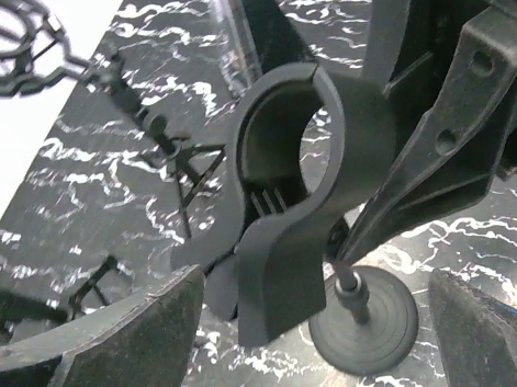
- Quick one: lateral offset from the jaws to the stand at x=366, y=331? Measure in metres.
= right: 0.048
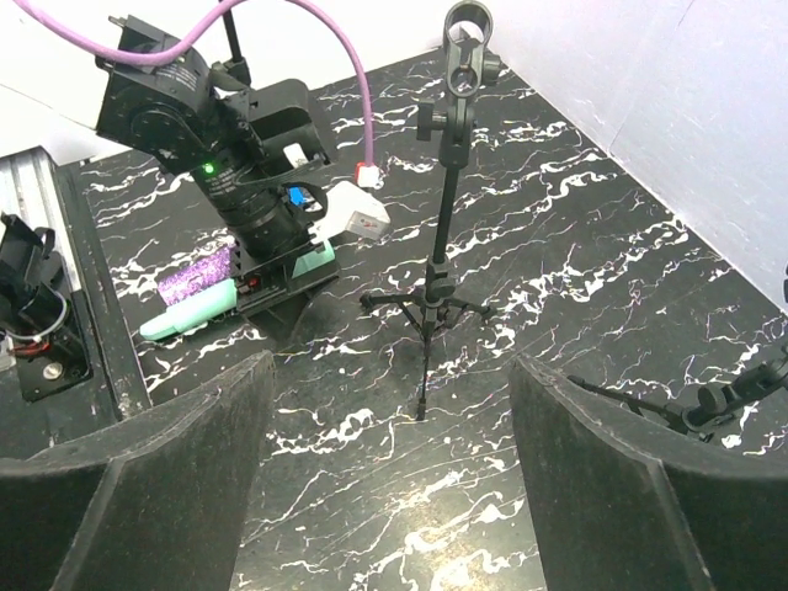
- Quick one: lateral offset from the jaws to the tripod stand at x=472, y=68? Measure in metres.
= right: 0.047
